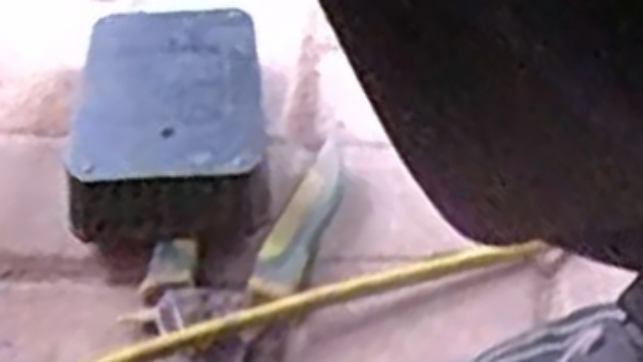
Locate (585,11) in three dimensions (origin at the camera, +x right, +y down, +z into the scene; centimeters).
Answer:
(6.0, -3.8, 31.5)

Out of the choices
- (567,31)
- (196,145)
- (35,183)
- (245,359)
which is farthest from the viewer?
(35,183)

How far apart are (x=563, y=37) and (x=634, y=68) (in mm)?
20

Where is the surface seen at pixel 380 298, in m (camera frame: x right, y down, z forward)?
(0.023, 0.045, 0.531)

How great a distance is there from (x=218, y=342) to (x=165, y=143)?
3.77 inches

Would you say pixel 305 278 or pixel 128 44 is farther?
pixel 128 44

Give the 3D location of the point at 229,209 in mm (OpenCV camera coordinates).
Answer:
(-36, 11, 543)

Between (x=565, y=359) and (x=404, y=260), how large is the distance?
127 mm

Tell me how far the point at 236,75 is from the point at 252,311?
0.469 ft

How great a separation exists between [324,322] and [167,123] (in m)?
0.114

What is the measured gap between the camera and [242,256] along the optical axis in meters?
0.546

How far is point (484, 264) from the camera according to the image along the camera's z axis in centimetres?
54.4

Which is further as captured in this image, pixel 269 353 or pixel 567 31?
pixel 269 353

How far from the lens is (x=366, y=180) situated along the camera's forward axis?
594 mm

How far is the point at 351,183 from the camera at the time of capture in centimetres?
58.9

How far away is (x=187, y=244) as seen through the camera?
54.2 cm

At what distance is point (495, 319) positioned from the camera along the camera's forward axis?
531 millimetres

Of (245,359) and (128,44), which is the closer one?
(245,359)

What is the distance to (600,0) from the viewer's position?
1.032 feet

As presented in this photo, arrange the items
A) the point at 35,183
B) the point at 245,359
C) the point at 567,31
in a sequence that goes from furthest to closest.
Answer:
the point at 35,183, the point at 245,359, the point at 567,31

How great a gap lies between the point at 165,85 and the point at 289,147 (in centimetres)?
6.3

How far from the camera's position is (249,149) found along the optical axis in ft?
1.825

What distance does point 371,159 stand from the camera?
1.987ft
